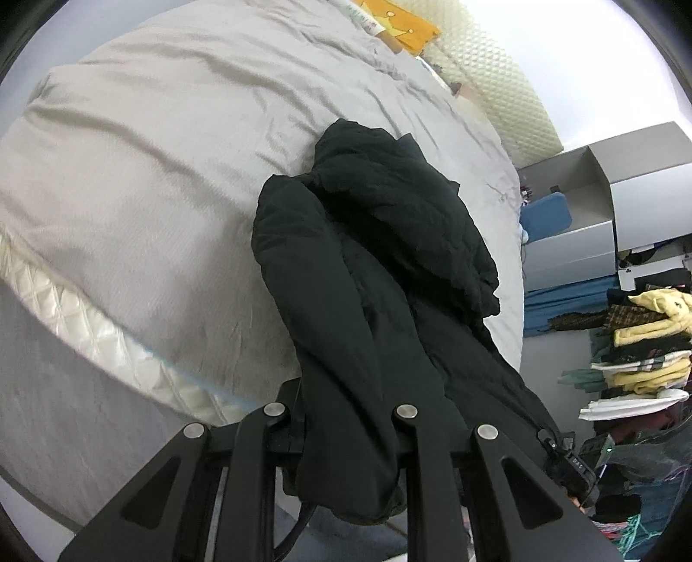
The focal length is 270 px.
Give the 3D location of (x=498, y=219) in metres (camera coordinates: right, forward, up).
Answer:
(0.724, 1.052, 0.323)

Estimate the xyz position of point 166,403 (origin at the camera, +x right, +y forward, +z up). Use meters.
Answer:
(-0.227, 0.272, -0.149)

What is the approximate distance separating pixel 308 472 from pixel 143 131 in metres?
0.446

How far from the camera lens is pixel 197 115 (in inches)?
12.78

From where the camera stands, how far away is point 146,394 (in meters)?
0.258

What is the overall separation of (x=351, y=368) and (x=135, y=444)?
347mm

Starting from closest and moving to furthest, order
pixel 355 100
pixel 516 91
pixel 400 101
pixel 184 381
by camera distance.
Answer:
pixel 184 381 < pixel 355 100 < pixel 400 101 < pixel 516 91

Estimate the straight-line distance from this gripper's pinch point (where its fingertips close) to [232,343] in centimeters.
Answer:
24.5

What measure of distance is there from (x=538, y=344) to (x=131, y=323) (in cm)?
276.6

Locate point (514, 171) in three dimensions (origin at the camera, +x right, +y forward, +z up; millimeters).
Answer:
(1111, 1328, 753)

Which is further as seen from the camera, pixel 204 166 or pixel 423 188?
pixel 204 166

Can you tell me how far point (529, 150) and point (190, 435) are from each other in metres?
2.240

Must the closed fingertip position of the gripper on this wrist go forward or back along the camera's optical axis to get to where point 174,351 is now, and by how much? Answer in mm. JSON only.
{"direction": "forward", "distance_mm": 153}

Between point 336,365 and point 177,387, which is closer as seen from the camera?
point 336,365

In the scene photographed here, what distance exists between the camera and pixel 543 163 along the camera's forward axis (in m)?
1.454

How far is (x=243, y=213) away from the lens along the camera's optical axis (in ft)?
1.185

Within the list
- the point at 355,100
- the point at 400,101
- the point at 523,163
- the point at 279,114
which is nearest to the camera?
the point at 279,114

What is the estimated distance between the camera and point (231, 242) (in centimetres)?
34.5

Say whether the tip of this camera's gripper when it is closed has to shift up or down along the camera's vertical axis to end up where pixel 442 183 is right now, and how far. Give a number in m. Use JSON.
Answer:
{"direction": "up", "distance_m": 0.161}

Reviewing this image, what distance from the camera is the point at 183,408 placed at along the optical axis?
0.283 metres

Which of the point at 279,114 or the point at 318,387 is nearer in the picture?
the point at 318,387

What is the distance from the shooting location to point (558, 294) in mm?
1976

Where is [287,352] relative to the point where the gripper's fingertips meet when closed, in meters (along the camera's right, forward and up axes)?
(-0.076, 0.240, -0.055)

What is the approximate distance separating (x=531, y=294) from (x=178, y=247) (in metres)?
2.911

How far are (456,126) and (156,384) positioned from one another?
1397 millimetres

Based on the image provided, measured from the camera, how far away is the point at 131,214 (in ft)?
0.851

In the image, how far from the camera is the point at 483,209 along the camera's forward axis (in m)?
0.951
